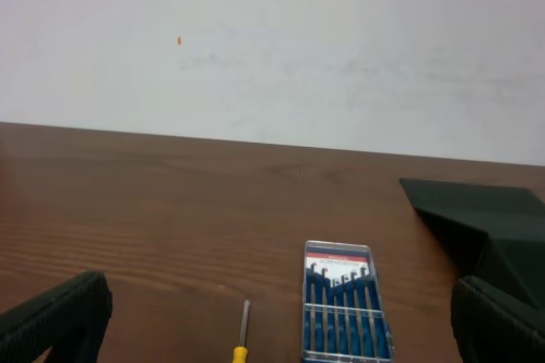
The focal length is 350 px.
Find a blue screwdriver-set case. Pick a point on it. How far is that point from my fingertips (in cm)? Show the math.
Where the fingertips would meet: pixel (279, 293), depth ≈ 9.5 cm
Blue screwdriver-set case: pixel (346, 331), depth ≈ 28.0 cm
Ahead = object depth - fingertip depth = 28.0 - 9.5 = 18.5 cm
Right of the fingertips ≈ 5.2 cm
Down from the fingertips ≈ 9.6 cm
Straight-line distance = √(ahead² + right² + down²) = √(18.5² + 5.2² + 9.6²) = 21.5 cm
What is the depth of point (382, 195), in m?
0.50
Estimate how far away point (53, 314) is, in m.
0.07
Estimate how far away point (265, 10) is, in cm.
53.3
